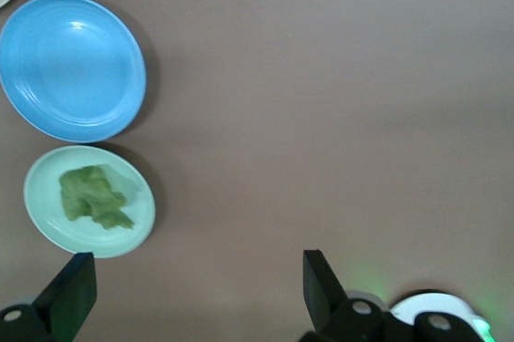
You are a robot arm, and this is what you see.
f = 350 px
1. Does the green lettuce appear somewhere other than left of the photo's centre?
No.
2. A gripper heading camera-right to come level with the green lettuce halts here. Which error is this, stopped short or overshot?
Overshot.
3. Suppose the image were accidentally flipped left-to-right. On which side of centre would the blue plate at column 70, row 64 then be, left or right?
Right.
